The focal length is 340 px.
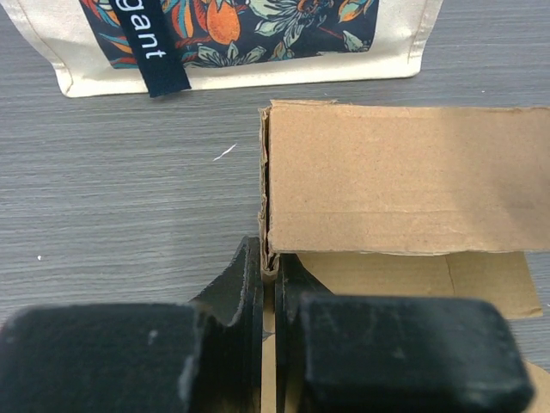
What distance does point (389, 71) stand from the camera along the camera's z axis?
1.062ft

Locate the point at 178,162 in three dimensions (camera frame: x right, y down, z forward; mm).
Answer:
(-81, -38, 281)

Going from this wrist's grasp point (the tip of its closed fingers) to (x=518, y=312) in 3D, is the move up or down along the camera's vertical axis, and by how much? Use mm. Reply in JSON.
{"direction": "down", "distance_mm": 37}

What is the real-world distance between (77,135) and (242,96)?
0.490 feet

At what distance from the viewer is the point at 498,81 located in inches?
13.02

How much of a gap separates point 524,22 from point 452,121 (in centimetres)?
37.8

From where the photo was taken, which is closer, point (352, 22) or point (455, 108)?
point (455, 108)

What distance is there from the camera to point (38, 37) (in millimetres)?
261

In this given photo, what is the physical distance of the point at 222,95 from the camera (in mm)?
314

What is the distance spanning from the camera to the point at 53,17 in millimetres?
248

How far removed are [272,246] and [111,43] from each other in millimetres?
259

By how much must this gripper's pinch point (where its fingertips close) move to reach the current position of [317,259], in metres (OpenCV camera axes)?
(0.028, 0.012, 0.053)

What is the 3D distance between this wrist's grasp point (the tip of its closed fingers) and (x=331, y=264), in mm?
65

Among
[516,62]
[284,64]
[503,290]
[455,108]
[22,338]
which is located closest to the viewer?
[22,338]

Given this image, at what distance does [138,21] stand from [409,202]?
9.81 inches

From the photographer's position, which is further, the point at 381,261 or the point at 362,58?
the point at 362,58

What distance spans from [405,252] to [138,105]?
290mm

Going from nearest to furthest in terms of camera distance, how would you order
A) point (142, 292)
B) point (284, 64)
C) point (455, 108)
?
point (455, 108)
point (142, 292)
point (284, 64)

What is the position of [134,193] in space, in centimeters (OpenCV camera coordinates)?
(-11.2, -1.2, 26.8)

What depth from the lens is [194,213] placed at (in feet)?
0.855

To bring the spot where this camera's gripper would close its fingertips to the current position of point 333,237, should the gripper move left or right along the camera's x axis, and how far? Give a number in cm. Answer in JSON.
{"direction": "right", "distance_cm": 1.9}

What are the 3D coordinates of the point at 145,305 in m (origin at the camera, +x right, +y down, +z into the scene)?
(-0.013, 0.010, 0.034)

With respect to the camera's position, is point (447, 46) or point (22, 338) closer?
point (22, 338)

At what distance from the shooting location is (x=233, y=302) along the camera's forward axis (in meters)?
0.080

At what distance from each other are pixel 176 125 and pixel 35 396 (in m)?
0.292

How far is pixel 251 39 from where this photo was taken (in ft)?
0.887

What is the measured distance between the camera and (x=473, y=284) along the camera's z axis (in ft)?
0.601
